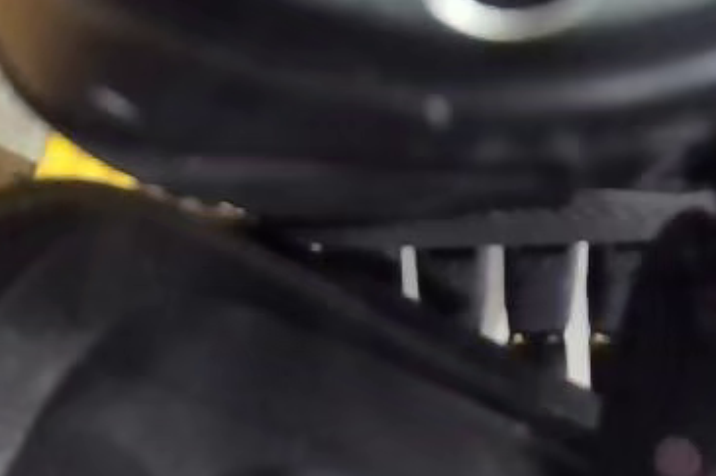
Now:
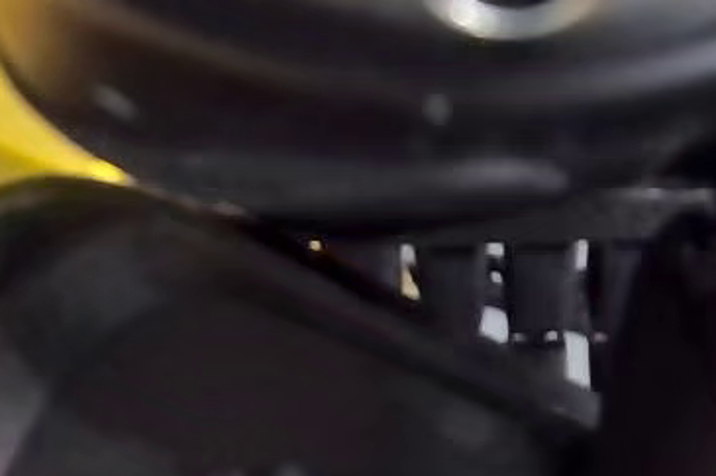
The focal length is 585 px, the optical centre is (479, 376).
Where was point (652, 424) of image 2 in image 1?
on the gripper
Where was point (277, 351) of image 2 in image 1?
moved
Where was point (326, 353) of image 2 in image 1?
moved
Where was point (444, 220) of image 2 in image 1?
on the gripper
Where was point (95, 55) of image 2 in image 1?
on the gripper
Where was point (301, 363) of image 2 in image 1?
moved
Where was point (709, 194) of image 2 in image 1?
on the gripper
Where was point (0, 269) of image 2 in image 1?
on the gripper
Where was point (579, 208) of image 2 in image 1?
on the gripper
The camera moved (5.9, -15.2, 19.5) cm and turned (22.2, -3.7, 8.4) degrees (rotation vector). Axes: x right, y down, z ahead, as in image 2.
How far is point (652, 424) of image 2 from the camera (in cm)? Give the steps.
Match in image 1: it moves with the camera, so can't triangulate
Depth by eye ≈ 5.9 cm
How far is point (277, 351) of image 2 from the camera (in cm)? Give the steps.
Match in image 1: it moved, so can't triangulate
Depth by eye ≈ 8.4 cm
